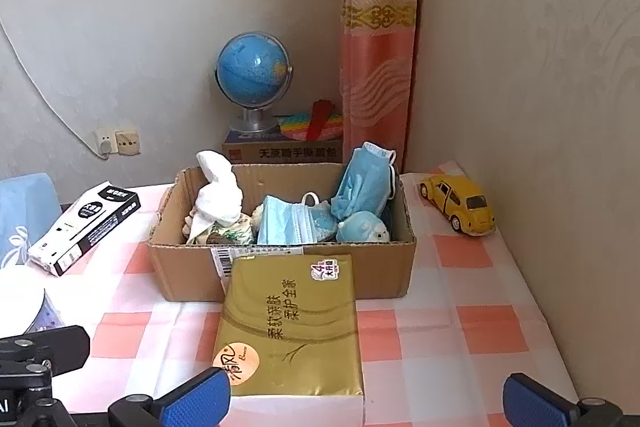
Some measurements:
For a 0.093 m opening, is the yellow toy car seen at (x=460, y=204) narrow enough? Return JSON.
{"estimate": true}
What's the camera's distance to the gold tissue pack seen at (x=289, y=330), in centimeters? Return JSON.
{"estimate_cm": 26.8}
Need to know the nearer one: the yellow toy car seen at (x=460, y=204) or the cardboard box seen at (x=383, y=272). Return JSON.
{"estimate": "cardboard box"}
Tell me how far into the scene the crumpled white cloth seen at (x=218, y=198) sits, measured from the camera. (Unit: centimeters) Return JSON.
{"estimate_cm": 36.9}
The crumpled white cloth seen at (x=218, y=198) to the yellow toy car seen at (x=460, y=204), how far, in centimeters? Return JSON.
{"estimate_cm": 25.5}
